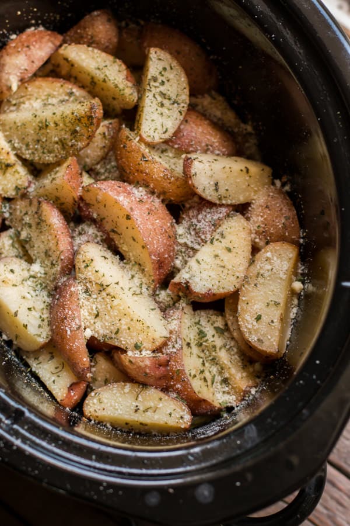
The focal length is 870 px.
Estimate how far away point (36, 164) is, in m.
0.514
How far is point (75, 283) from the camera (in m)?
0.468
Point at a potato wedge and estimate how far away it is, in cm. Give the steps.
Pixel: (268, 299)
Endpoints: (261, 353), (276, 243)
Size in pixels = √((276 - 261)² + (353 - 243)²) = 111 px
Actual size ≈ 6.0 cm
Distance = focal length · actual size / size in pixels = 870 · 6.0 / 111 = 47.0 cm
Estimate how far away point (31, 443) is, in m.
0.418
